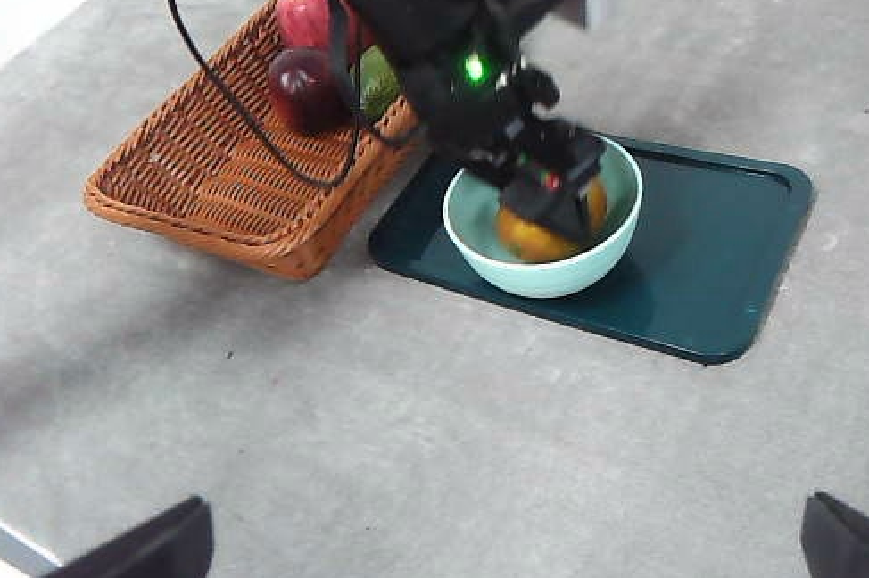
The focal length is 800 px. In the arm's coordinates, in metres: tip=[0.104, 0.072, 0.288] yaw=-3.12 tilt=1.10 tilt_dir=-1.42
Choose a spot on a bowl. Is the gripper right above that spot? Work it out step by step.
Bowl: at (607, 239)
Spot straight below the gripper: below the picture
Offset right in the picture ≈ 0.009 m
Offset up in the picture ≈ 0.279 m
Picture right, in the arm's axes = (cos(yaw), sin(yaw)) = (cos(-3.12), sin(-3.12)) = (-1.000, -0.022)
Picture up, in the arm's axes = (-sin(yaw), cos(yaw)) = (0.022, -1.000)
Move = offset right · picture right + offset up · picture up = 0.009 · (-1.000, -0.022) + 0.279 · (0.022, -1.000) = (-0.003, -0.279) m
New position = tip + move = (0.104, 0.072) + (-0.003, -0.279) = (0.101, -0.207) m
Length of the move = √((-0.003)² + (-0.279)²) = 0.279 m
Lined up (within 0.02 m)? 0.279 ≥ 0.02, so no
